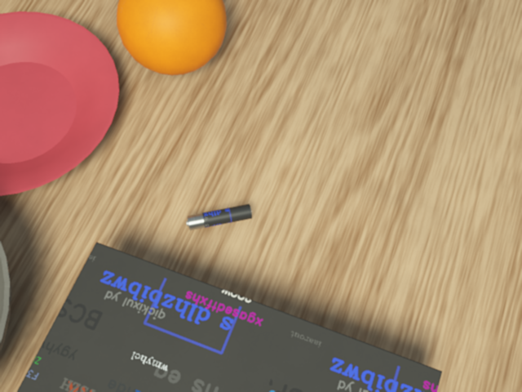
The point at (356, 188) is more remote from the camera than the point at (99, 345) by 9.6 centimeters.
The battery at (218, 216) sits 45.8 centimeters from the camera.
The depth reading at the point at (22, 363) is 42.4 centimeters.
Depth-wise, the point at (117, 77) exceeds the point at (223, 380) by 12.0 centimeters.
